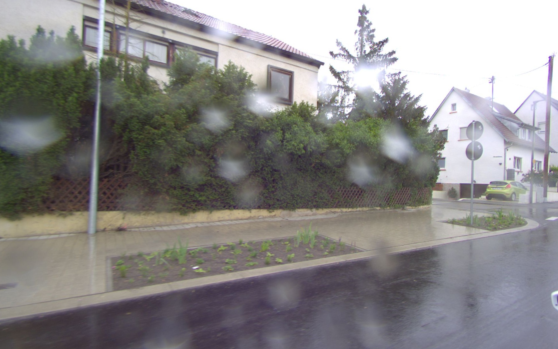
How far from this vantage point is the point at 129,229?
739cm

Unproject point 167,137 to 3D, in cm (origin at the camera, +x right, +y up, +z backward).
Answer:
(-266, 84, -704)

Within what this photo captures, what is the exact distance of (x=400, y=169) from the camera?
12.2 metres

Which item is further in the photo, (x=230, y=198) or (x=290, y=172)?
(x=290, y=172)

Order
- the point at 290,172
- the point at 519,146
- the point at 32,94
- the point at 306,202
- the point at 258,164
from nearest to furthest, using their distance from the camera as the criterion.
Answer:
the point at 32,94
the point at 258,164
the point at 290,172
the point at 306,202
the point at 519,146

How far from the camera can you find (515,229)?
8684 mm

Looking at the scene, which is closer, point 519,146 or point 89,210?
point 89,210

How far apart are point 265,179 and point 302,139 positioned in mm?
1672

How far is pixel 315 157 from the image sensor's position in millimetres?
9510

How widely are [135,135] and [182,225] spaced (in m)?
2.54

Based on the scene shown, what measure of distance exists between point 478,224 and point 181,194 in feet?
29.4

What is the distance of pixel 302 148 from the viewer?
9.40 m

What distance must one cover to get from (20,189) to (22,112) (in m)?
1.52

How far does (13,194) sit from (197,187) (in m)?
3.90

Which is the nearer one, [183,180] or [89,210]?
[89,210]

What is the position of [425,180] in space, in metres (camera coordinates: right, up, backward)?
(7.05, -0.30, -14.24)

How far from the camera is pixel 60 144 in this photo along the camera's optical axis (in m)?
6.27

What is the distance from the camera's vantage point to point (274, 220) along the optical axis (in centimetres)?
955

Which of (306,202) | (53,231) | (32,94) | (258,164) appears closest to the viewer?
(32,94)

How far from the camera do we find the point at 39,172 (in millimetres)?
6327

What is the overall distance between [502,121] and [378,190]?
23951mm

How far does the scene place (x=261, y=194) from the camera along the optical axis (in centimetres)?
935

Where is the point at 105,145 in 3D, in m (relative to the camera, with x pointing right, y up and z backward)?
(-4.71, 0.77, -8.05)
